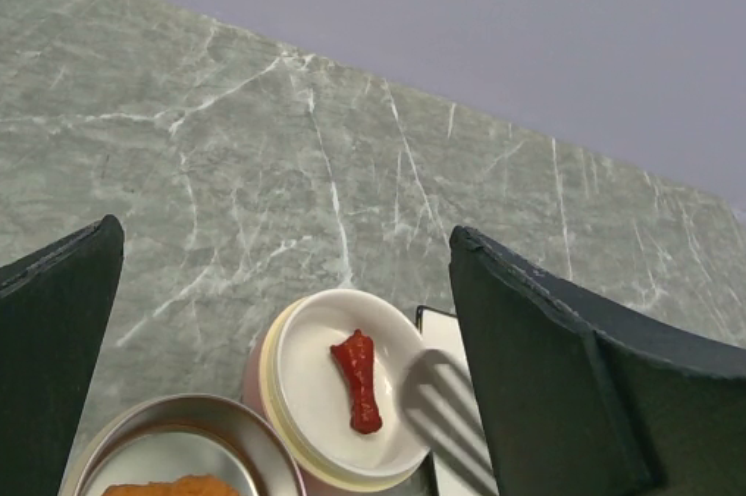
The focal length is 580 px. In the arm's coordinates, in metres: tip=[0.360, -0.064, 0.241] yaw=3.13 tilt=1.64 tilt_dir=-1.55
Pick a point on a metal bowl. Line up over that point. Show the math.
Metal bowl: pixel (166, 439)
Going straight down, the gripper lands at: (118, 461)
Error right in the picture ≈ 0.022 m
Error up in the picture ≈ 0.014 m
Picture right, in the arm's axes = (cos(yaw), sin(yaw)) = (cos(3.13), sin(3.13)) = (-1.000, 0.012)
Picture up, in the arm's axes = (-sin(yaw), cos(yaw)) = (-0.012, -1.000)
Move = error right · picture right + error up · picture up = 0.022 · (-1.000, 0.012) + 0.014 · (-0.012, -1.000) = (-0.022, -0.014) m
Goal = tip + move = (0.360, -0.064) + (-0.022, -0.014) = (0.338, -0.078) m
Length of the move = √((-0.022)² + (-0.014)²) = 0.026 m
Lined up before moving (within 0.02 m)? 0.026 ≥ 0.02, so no
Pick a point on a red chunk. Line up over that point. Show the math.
Red chunk: pixel (356, 354)
Going straight down, the gripper lands at: (118, 461)
Error right in the picture ≈ 0.129 m
Error up in the picture ≈ 0.078 m
Picture right, in the arm's axes = (cos(yaw), sin(yaw)) = (cos(3.13), sin(3.13)) = (-1.000, 0.012)
Picture up, in the arm's axes = (-sin(yaw), cos(yaw)) = (-0.012, -1.000)
Move = error right · picture right + error up · picture up = 0.129 · (-1.000, 0.012) + 0.078 · (-0.012, -1.000) = (-0.130, -0.076) m
Goal = tip + move = (0.360, -0.064) + (-0.130, -0.076) = (0.230, -0.140) m
Length of the move = √((-0.130)² + (-0.076)²) = 0.151 m
Lined up before moving (within 0.02 m)? 0.151 ≥ 0.02, so no
